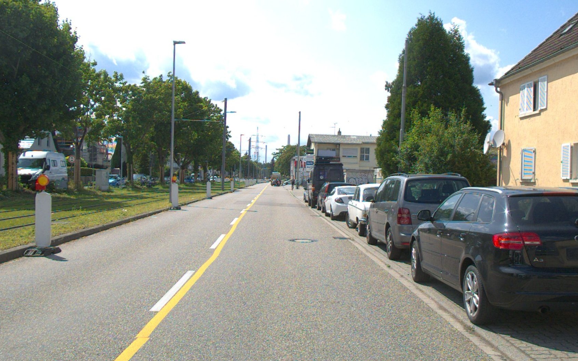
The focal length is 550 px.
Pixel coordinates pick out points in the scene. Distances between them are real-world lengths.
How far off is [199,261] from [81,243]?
4156mm

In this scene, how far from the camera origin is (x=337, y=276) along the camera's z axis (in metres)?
8.97

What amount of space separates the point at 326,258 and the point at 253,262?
5.11 feet

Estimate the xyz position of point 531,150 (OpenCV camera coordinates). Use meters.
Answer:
(10.71, -1.24, 24.38)

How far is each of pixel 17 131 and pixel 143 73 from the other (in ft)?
95.8

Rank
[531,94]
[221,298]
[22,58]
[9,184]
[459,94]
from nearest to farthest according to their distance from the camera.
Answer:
1. [221,298]
2. [531,94]
3. [22,58]
4. [9,184]
5. [459,94]

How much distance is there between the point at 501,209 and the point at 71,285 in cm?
597

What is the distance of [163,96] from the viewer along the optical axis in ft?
192

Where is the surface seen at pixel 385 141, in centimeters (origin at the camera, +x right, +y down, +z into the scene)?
(707, -273, 4059)

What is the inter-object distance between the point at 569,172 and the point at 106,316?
19.8 meters

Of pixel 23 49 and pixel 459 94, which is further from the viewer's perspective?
pixel 459 94

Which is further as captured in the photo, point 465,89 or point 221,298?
point 465,89

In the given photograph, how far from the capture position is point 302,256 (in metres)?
11.4

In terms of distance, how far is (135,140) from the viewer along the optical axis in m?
55.3

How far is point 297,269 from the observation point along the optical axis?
969cm

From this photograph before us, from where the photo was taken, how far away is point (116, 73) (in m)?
43.3

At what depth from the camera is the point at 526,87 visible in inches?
988

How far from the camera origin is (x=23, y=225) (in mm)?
16670

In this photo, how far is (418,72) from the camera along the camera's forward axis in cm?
4032

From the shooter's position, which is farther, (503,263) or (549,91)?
(549,91)

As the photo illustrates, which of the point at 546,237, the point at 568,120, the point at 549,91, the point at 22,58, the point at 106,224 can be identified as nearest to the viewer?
the point at 546,237

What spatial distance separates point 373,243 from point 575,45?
12680 mm

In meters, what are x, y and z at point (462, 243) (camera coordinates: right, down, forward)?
(2.04, 0.70, 6.51)
